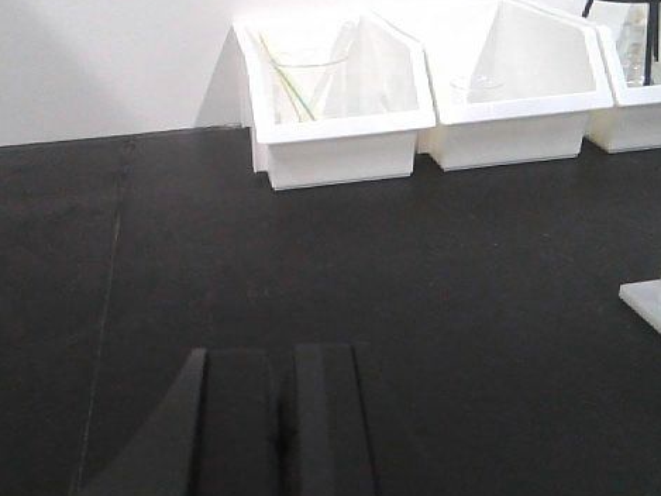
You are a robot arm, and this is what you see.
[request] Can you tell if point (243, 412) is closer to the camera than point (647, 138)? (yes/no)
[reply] yes
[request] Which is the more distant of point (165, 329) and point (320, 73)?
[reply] point (320, 73)
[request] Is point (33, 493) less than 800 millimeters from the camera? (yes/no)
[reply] yes
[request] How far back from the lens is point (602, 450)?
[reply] 344 millimeters
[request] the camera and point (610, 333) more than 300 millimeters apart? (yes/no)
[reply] yes
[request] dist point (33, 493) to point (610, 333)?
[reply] 327 millimeters
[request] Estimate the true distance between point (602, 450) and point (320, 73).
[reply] 541 millimeters
